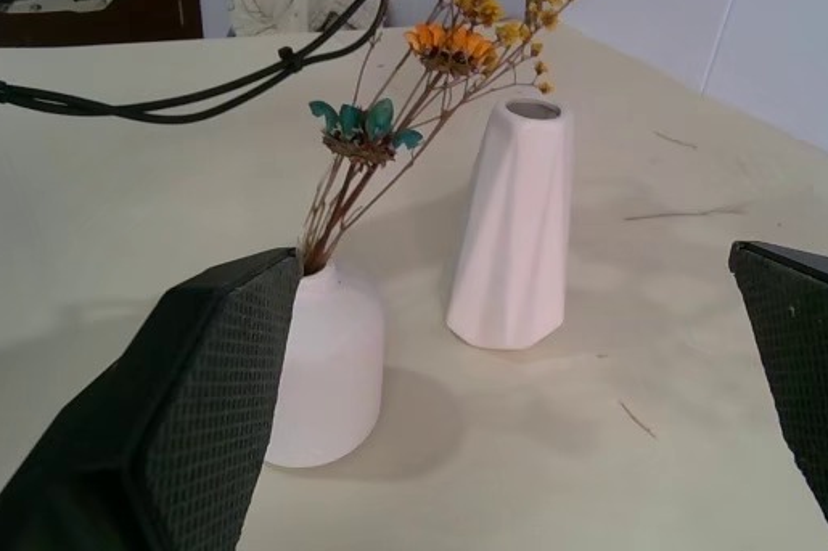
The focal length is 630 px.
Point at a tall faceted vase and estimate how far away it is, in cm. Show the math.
Position in the image: (508, 280)
Endpoints: (499, 349), (544, 101)
Apparent size = sqrt((544 - 499)^2 + (349 - 101)^2) = 252 px
True size: about 14.7 cm
Depth = focal length * true size / apparent size = 630 * 14.7 / 252 = 36.8 cm
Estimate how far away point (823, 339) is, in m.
0.077
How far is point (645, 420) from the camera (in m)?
0.356
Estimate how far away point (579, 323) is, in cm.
41.1
